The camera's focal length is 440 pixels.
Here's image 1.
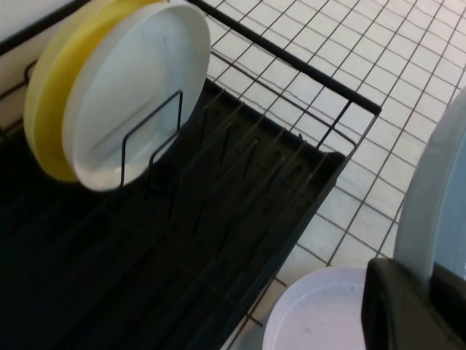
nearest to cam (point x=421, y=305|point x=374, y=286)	point x=421, y=305
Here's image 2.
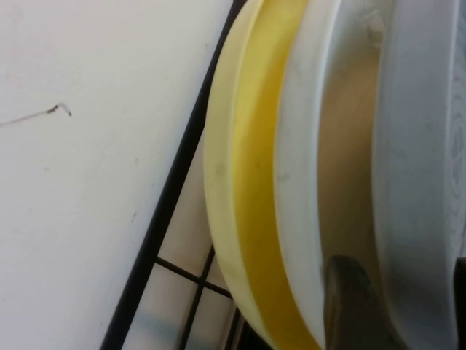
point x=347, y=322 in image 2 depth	8.2 centimeters
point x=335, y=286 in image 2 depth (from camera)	9.6 centimeters
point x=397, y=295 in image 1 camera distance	9.3 centimeters
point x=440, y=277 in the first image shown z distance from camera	10.0 centimeters
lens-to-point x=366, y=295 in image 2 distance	9.3 centimeters
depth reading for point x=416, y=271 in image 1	10.3 centimeters
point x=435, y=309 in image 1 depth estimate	8.7 centimeters
